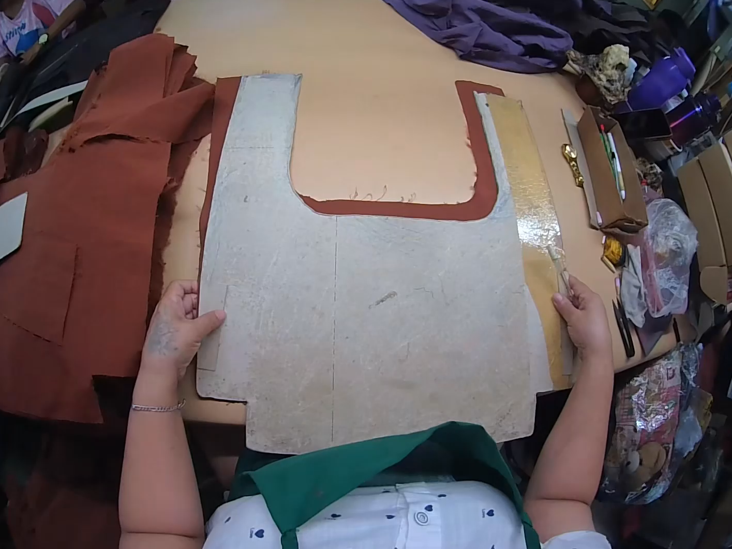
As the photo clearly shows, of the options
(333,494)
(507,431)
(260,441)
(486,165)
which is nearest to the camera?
(333,494)

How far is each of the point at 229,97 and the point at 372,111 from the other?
21.5 cm

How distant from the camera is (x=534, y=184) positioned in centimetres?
41.0

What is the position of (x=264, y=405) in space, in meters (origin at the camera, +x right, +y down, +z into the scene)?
(-0.107, 0.142, 0.311)

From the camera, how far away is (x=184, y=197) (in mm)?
361

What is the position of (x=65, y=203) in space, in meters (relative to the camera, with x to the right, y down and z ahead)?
(-0.310, -0.077, 0.214)

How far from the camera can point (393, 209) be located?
15.17 inches

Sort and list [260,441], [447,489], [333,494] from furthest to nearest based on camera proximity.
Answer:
[260,441]
[447,489]
[333,494]

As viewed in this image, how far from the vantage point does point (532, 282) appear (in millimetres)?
372

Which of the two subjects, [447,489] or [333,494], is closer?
[333,494]

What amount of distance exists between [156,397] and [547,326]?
445 mm

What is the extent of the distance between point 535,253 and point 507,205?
0.244 ft

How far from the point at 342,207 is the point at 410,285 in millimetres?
123

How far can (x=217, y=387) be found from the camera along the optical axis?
30.6 centimetres

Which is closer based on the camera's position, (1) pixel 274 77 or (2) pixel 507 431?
(2) pixel 507 431

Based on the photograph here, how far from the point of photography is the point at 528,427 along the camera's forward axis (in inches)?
13.07

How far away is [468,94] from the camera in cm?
45.1

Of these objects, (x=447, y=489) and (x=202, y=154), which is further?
(x=202, y=154)

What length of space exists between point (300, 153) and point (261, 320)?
21.7 cm

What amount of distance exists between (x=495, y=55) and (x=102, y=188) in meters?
0.64

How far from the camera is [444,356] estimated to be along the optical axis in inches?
13.68

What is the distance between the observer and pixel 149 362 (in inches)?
9.17

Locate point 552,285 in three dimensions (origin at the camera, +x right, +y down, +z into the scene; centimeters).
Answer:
(24.8, 1.3, 37.1)
